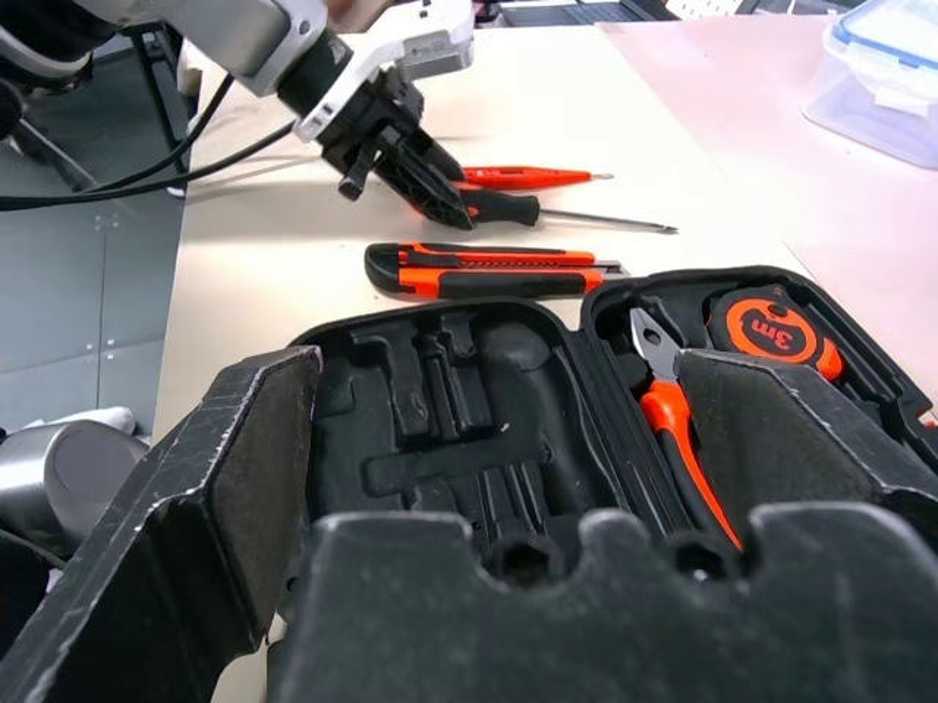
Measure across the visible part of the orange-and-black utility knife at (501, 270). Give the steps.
Physical size ≈ 15.0 cm
Edge pixels: (367, 270), (623, 270)
Size in pixels = 623 − 367 = 256 px
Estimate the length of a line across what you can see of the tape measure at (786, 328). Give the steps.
Physical size ≈ 5.6 cm
Edge pixels: (713, 307), (829, 340)
Size in pixels = √((829 − 713)² + (340 − 307)²) = 121 px
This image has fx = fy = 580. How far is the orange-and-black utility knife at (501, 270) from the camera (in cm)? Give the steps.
Depth = focal length × physical size / size in pixels = 580 × 15.0 / 256 = 34.0 cm
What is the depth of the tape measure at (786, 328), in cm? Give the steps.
Depth = focal length × physical size / size in pixels = 580 × 5.6 / 121 = 26.8 cm
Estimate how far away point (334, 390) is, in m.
0.28
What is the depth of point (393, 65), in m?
0.31
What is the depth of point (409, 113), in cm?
32.3
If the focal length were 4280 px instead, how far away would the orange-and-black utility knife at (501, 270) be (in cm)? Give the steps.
Depth = focal length × physical size / size in pixels = 4280 × 15.0 / 256 = 250.8 cm
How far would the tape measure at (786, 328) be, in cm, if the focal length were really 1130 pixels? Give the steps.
Depth = focal length × physical size / size in pixels = 1130 × 5.6 / 121 = 52.3 cm
